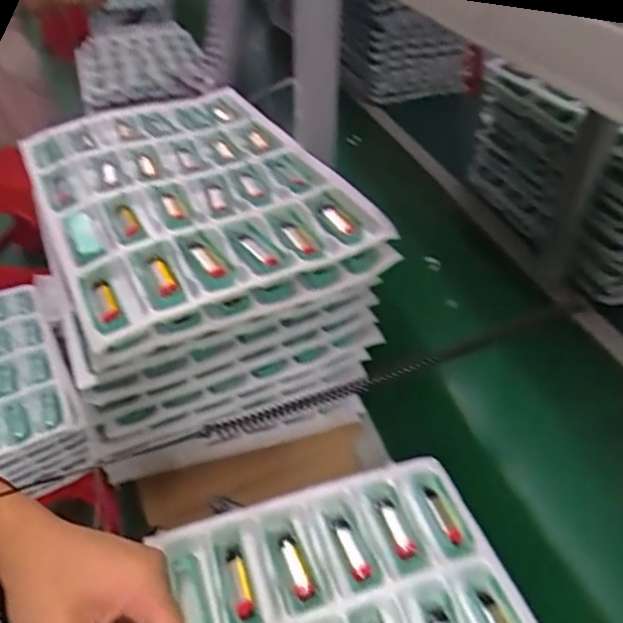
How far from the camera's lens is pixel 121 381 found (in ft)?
1.783

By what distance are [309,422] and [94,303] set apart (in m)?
0.314

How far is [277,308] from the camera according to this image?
22.07 inches

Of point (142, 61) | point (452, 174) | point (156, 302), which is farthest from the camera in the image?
point (142, 61)

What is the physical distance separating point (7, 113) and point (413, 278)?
1323 mm

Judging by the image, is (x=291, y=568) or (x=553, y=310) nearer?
(x=291, y=568)

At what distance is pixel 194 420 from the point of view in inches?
24.09

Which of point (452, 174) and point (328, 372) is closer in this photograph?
point (328, 372)

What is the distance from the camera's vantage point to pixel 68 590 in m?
0.297

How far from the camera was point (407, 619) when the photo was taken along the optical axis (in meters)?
0.502

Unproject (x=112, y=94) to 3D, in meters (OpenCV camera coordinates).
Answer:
(-0.455, -0.496, 1.300)

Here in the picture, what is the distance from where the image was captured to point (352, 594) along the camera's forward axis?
514mm

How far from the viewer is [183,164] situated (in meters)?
0.690

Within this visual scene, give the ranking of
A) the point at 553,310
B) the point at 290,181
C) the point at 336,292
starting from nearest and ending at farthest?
the point at 336,292
the point at 290,181
the point at 553,310

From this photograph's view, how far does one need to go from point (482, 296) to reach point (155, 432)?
82.7 centimetres

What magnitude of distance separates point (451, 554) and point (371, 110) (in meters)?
1.124

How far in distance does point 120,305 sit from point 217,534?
0.780ft

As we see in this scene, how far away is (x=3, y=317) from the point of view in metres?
1.116

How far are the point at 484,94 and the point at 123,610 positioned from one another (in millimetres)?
1017

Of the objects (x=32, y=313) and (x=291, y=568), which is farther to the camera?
(x=32, y=313)

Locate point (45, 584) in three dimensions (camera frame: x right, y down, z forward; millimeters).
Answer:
(-141, 145, 301)

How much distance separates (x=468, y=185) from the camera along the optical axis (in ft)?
3.843

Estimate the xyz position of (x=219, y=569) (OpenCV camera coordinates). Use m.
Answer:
(-0.087, 0.242, 0.532)
